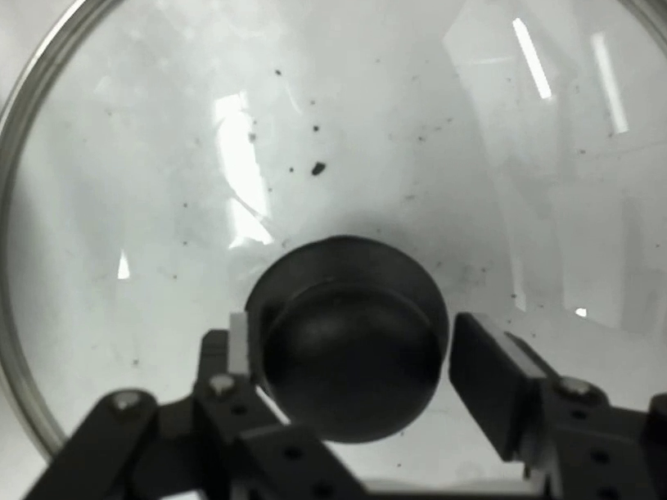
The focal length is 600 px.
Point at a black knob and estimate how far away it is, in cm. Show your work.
Position in the image: (352, 379)
Opposite edges: (338, 235), (360, 443)
Size in the image = sqrt((360 - 338)**2 + (443 - 235)**2) = 209 px
Physical size ~ 5.8 cm
Depth = focal length * physical size / size in the image = 600 * 5.8 / 209 = 16.7 cm
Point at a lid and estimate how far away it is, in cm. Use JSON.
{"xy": [128, 166], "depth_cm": 19.9}
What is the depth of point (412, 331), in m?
0.15
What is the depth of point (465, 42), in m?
0.18
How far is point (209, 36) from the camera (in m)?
0.18
